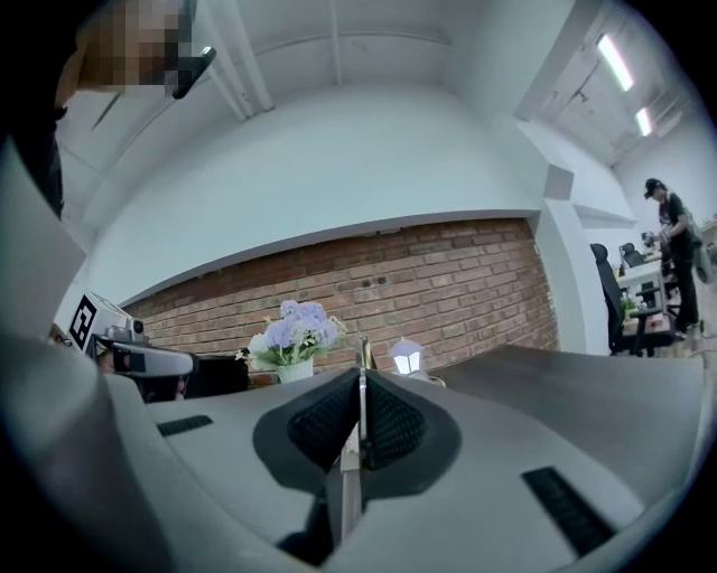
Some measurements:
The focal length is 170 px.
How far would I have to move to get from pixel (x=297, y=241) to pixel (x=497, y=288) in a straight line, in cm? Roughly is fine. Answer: 101cm
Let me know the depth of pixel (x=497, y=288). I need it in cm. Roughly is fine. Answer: 74cm
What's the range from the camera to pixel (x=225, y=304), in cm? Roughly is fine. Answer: 75cm
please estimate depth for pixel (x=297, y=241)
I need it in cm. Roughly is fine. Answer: 69cm
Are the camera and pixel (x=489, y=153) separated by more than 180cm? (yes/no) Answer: no
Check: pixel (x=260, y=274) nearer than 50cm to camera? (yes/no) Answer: no
